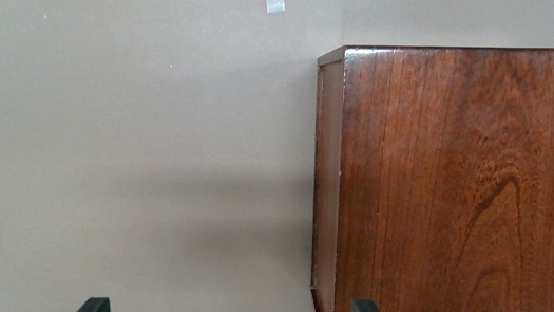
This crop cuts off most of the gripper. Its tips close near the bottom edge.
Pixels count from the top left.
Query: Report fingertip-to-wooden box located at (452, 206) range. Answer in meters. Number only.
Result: 0.286
